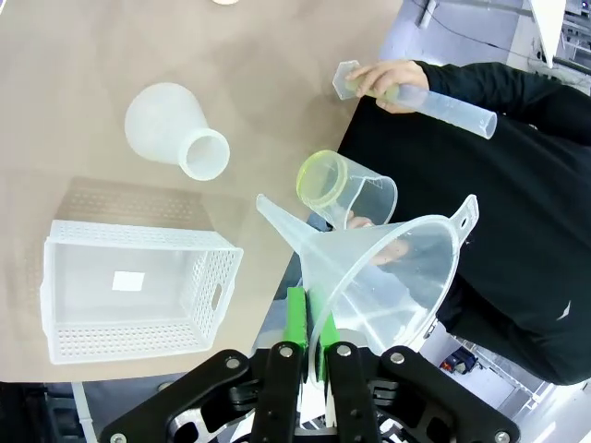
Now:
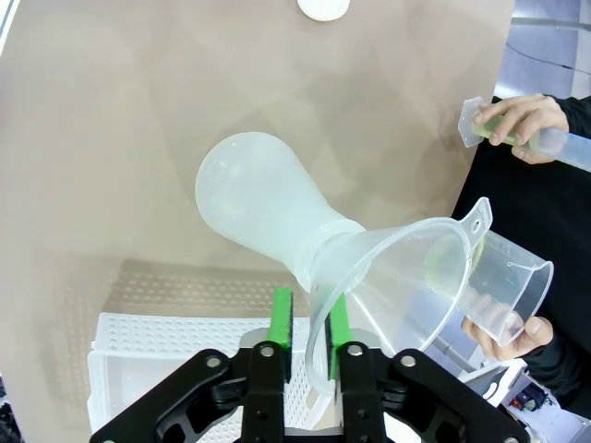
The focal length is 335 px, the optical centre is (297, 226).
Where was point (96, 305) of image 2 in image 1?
[49, 213]
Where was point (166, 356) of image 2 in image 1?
[100, 244]
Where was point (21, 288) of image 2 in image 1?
out of view
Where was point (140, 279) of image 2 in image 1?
[84, 193]
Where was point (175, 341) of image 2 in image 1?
[107, 237]
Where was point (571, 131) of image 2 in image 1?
[431, 89]
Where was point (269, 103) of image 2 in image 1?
[182, 64]
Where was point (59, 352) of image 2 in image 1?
[18, 258]
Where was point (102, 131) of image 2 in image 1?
[65, 82]
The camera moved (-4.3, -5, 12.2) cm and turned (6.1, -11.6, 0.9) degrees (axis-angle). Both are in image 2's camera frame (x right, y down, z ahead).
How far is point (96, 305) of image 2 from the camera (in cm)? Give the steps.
Match in image 1: (49, 213)
Lens distortion: too large to triangulate
Depth by eye ≈ 29.2 cm
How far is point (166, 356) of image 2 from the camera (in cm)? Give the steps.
Match in image 1: (100, 244)
Lens distortion: too large to triangulate
Depth by eye ≈ 26.4 cm
